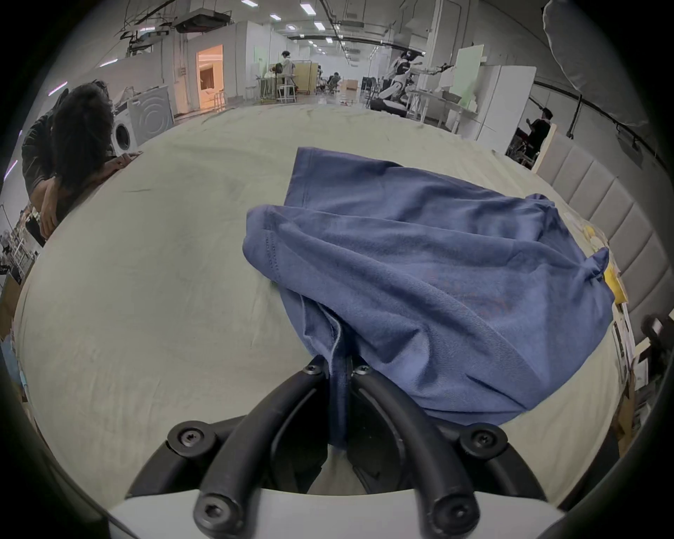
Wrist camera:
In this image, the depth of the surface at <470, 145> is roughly 54 cm.
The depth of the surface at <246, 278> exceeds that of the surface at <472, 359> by 3 cm.
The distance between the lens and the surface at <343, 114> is 49 cm.
